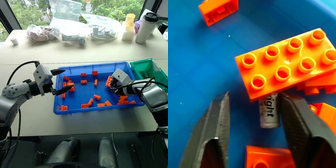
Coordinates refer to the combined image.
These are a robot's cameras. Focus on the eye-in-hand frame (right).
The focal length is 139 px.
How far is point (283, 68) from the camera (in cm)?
8.1
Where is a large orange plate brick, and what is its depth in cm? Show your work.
Pixel: (292, 63)
Opposite edges: (243, 79), (333, 46)
Apparent span = sqrt((333 - 243)^2 + (79 - 46)^2) = 96 px
True span: about 6.0 cm
Distance = focal length * true span / apparent span = 139 * 6.0 / 96 = 8.7 cm
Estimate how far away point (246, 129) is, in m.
0.097
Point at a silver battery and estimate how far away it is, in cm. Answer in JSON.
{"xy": [269, 111], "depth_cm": 8.9}
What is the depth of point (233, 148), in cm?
9.4
